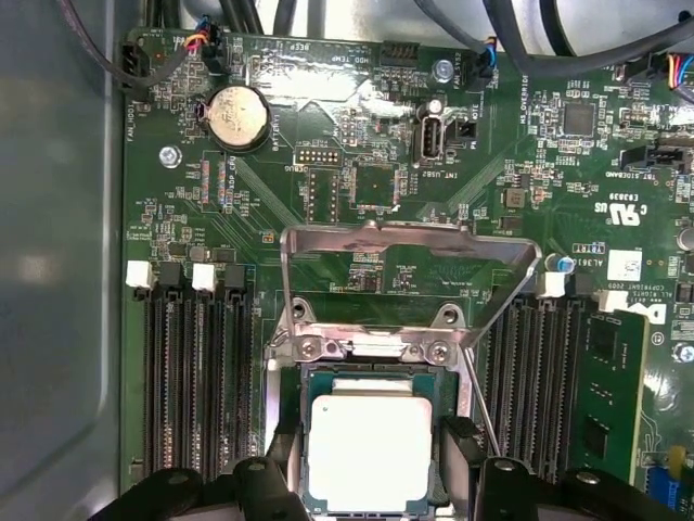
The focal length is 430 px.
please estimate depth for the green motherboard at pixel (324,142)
roughly 15.4 cm
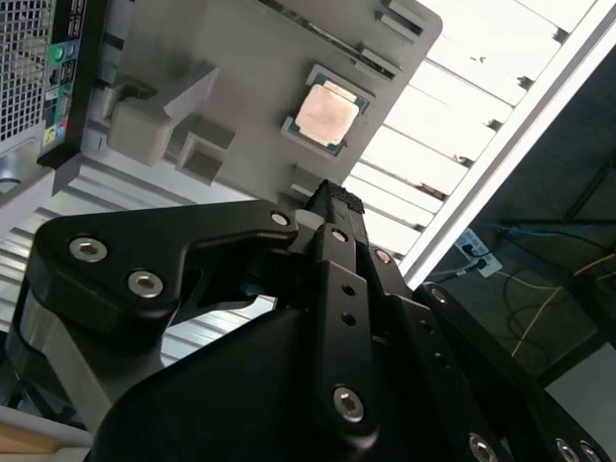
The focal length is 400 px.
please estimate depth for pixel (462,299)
roughly 151.0 cm
